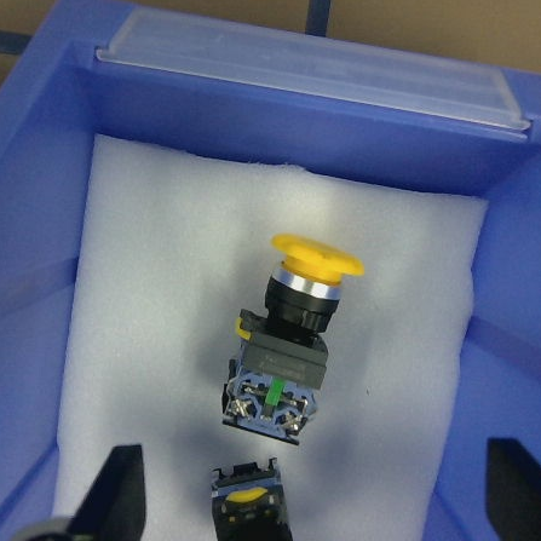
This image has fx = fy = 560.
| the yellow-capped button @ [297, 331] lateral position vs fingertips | left by 2 mm |
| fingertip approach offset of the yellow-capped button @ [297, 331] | 59 mm |
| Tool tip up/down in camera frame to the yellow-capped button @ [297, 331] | up |
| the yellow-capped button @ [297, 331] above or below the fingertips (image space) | above |
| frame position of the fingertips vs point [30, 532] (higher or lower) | higher |
